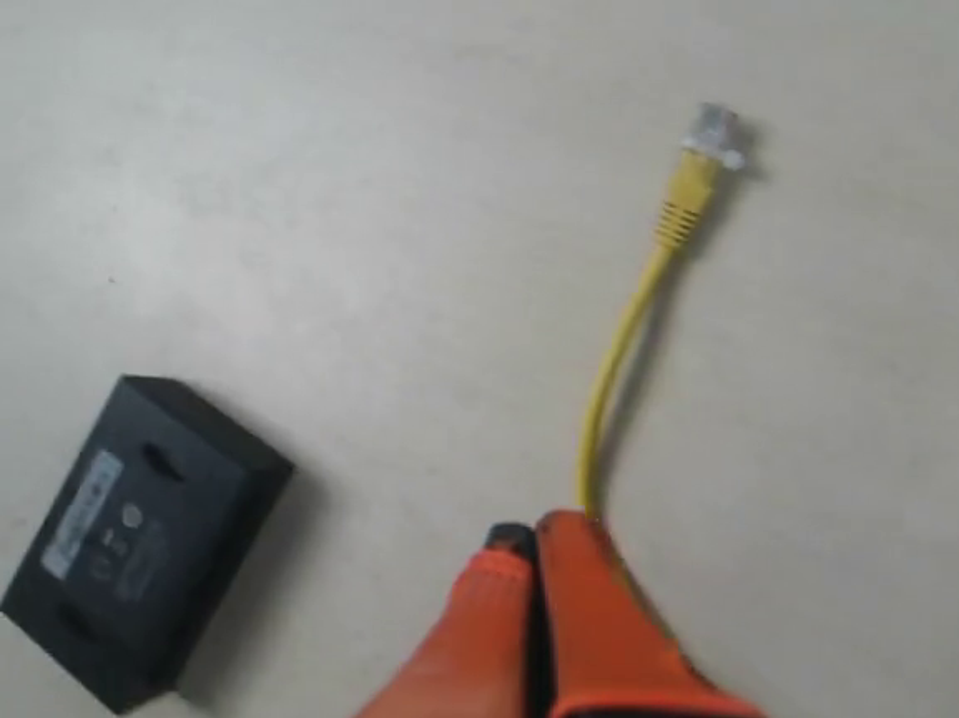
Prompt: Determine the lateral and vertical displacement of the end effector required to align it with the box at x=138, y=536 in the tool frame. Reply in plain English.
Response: You'd move 4.5 in left and 2.3 in down.

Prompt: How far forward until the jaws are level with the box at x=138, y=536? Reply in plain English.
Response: Estimated 4.3 in.

